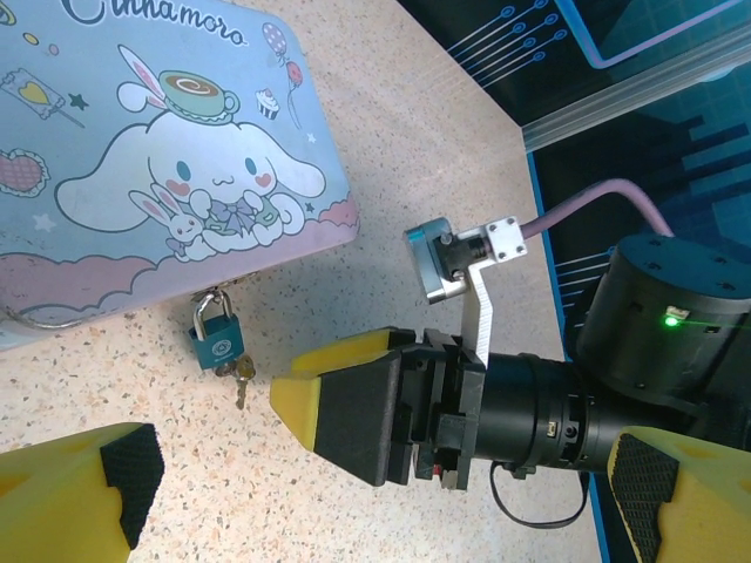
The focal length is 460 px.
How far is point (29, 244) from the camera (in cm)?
13.6
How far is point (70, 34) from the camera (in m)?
0.158
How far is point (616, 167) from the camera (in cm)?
77.1
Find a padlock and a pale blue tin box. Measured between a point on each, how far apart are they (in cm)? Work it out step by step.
Padlock: pixel (217, 337), depth ~ 22.9 cm
Pale blue tin box: pixel (170, 167), depth ~ 17.7 cm
Offset across the image ~ 7.2 cm
Depth offset = 22.9 - 17.7 = 5.2 cm
Distance = sqrt(offset across the image**2 + depth offset**2) = sqrt(7.2**2 + 5.2**2) = 8.9 cm
